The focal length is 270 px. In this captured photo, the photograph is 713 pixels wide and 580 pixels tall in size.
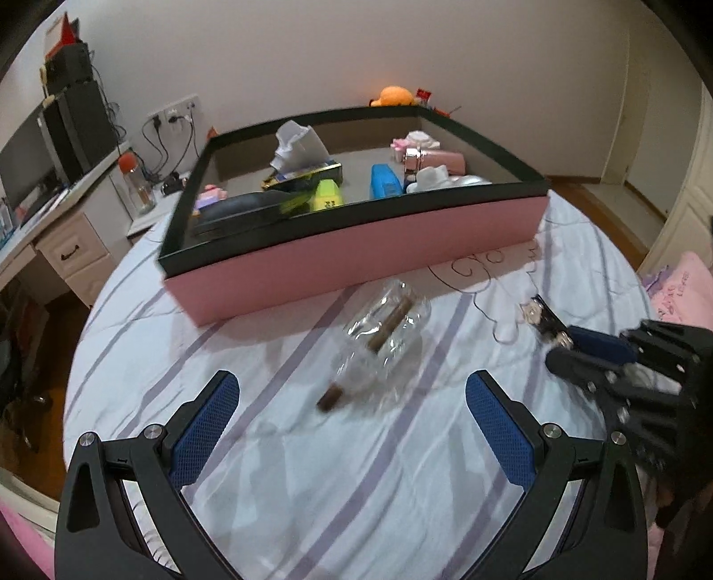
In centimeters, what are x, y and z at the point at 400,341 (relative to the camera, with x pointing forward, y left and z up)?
(13.3, -2.5, -2.4)

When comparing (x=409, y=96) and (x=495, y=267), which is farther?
(x=409, y=96)

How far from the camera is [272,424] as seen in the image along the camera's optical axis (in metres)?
0.121

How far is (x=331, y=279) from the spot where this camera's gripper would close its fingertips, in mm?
57

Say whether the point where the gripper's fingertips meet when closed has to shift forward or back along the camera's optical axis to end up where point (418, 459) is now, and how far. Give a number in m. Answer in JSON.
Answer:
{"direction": "back", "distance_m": 0.024}

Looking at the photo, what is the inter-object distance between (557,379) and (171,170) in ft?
4.556

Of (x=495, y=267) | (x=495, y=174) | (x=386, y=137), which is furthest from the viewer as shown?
(x=386, y=137)

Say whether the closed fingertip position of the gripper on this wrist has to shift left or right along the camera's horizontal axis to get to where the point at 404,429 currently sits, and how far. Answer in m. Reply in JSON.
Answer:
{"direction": "right", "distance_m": 0.026}

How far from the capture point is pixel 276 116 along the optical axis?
3.205 ft

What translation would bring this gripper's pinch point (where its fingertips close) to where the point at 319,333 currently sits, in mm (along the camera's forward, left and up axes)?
(23, 17, 12)

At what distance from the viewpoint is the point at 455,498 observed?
9.1cm

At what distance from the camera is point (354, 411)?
0.409 ft

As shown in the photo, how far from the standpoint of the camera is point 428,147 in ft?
0.864

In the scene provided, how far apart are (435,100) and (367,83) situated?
0.373 m

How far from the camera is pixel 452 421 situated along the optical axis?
0.117 metres

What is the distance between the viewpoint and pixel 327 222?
0.447 ft

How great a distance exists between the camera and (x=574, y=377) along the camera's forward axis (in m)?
0.110

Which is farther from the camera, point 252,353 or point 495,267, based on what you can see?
point 495,267

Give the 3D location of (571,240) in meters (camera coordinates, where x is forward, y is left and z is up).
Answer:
(0.194, -0.210, 0.050)

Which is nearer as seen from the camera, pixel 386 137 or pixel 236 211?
pixel 236 211

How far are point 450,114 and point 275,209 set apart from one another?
4.933 feet

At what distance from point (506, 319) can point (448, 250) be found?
0.199 feet

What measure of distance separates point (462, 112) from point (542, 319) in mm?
1507

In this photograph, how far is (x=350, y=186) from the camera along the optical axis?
9.85 inches

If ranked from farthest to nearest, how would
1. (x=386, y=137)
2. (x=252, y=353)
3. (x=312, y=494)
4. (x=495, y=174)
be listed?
(x=386, y=137), (x=495, y=174), (x=252, y=353), (x=312, y=494)

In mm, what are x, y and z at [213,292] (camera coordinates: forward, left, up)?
(145, 79, 0)

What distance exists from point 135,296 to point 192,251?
0.381ft
